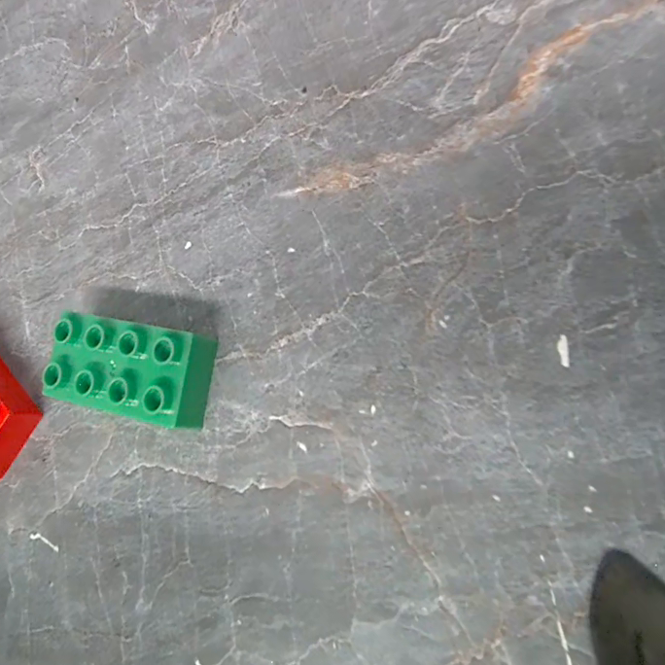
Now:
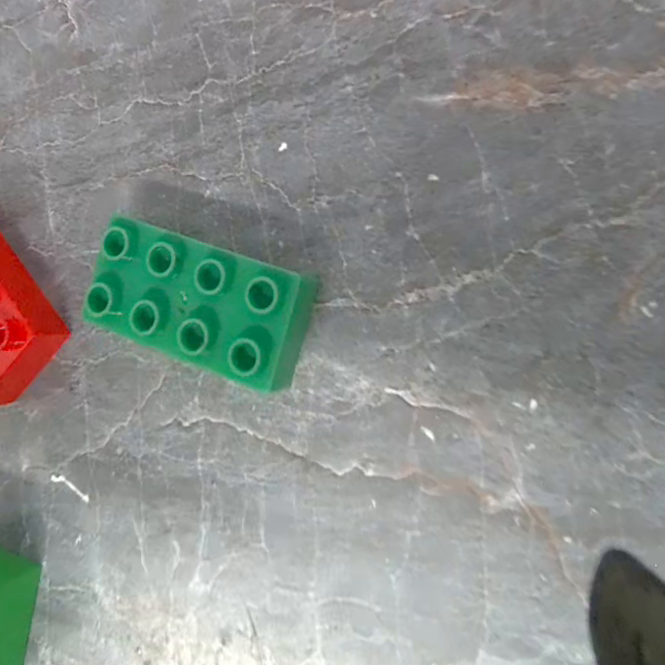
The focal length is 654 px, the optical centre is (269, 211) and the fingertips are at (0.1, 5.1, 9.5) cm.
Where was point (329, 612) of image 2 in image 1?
[240, 608]
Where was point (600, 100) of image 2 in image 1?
[396, 176]
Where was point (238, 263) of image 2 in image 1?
[148, 331]
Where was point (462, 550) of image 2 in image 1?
[333, 537]
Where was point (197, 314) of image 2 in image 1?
[121, 374]
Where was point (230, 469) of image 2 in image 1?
[162, 503]
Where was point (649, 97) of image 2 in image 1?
[428, 169]
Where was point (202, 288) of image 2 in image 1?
[123, 353]
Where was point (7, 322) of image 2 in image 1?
out of view
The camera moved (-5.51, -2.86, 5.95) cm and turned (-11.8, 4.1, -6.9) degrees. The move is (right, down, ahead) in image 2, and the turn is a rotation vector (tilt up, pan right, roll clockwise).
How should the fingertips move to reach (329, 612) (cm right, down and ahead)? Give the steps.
Same point in image 1: (240, 608)
Lens distortion: small
Without the rotation = (240, 608) rotated by (11.8, -4.1, 6.9) degrees = (162, 436)
Parallax in y = 436 - 612 = -176 px
Pixels from centre = 436 - 211 = 225 px
Depth = (focal length * move down - pixels from centre * move ahead) / parallax = (654 * (-2.86) - 225 * 5.95) / (-176) = (-1870.44 - 1338.75) / (-176) = -3209.19 / (-176) = 18.2 cm
Right of the camera ≈ 1.7 cm
Down from the camera ≈ 10.4 cm
From the fingertips = (right, down, depth) - fingertips = (1.7, 10.4, 18.2) - (0.1, 5.1, 9.5) = (1.6, 5.3, 8.7) cm
Would closing now pinch that exact spot? no
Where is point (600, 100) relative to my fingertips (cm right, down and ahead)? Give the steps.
Same point in image 1: (396, 176)
Lens distortion: small
Without the rotation = (396, 176) rotated by (11.8, -4.1, 6.9) degrees = (363, 52)
Parallax in x = 363 - 600 = -237 px
Pixels from centre = 363 - 269 = 94 px
Depth = (focal length * move right - pixels from centre * move ahead) / parallax = (654 * (-5.51) - 94 * 5.95) / (-237) = (-3603.54 - 559.3) / (-237) = -4162.84 / (-237) = 17.6 cm
Right of the camera ≈ 8.9 cm
Down from the camera ≈ -2.8 cm
From the fingertips = (right, down, depth) - fingertips = (8.9, -2.8, 17.6) - (0.1, 5.1, 9.5) = (8.8, -7.9, 8.1) cm
Would closing now pinch that exact spot? no
